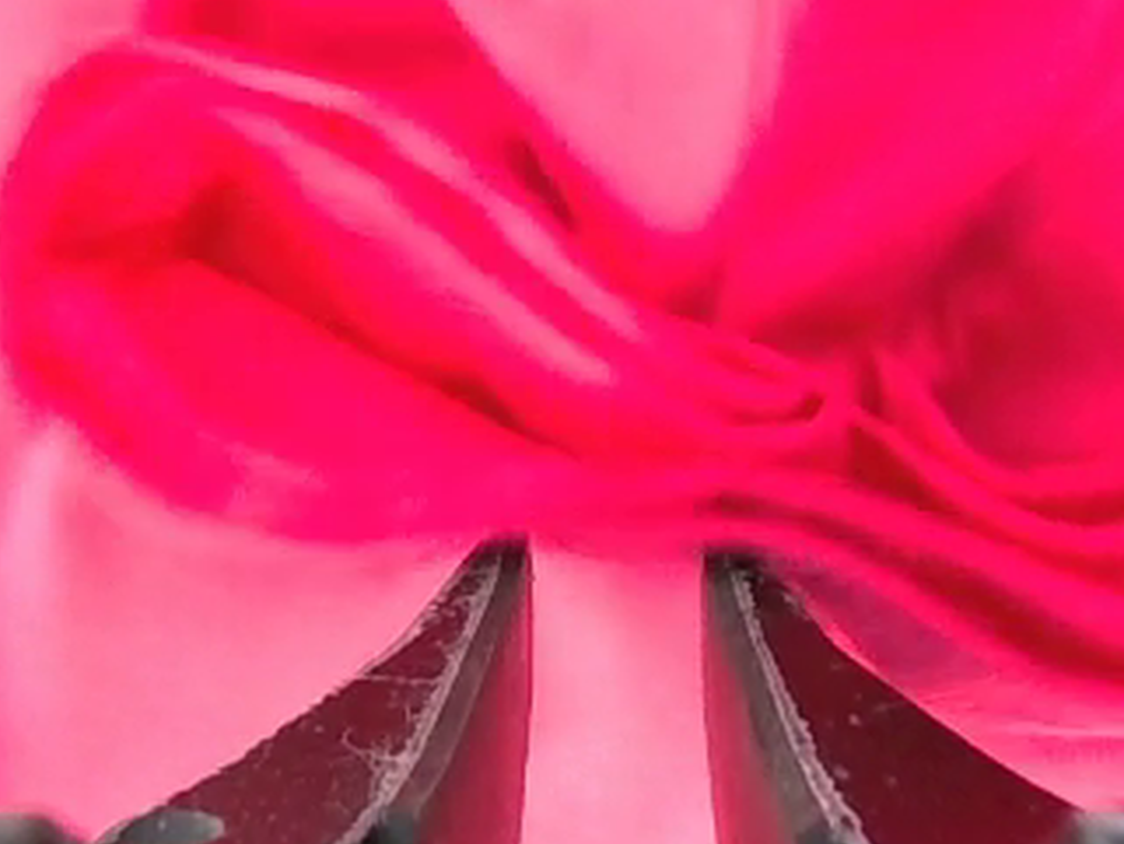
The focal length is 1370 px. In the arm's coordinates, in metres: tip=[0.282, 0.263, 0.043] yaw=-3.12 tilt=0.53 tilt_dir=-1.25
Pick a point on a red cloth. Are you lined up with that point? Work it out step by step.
Red cloth: at (968, 75)
Going straight down, the gripper lands at: (617, 554)
Offset right in the image: about 0.034 m
Offset up in the image: about 0.052 m
Image right, in the arm's axes = (cos(yaw), sin(yaw)) = (cos(-3.12), sin(-3.12)) = (-1.000, -0.022)
Image up, in the arm's axes = (-sin(yaw), cos(yaw)) = (0.022, -1.000)
Move = offset right * image right + offset up * image up = 0.034 * (-1.000, -0.022) + 0.052 * (0.022, -1.000) = (-0.033, -0.053) m
Goal = tip + move = (0.282, 0.263) + (-0.033, -0.053) = (0.249, 0.210) m
Length of the move = sqrt((-0.033)^2 + (-0.053)^2) = 0.062 m
Lined up (within 0.02 m)? 0.062 >= 0.02, so no
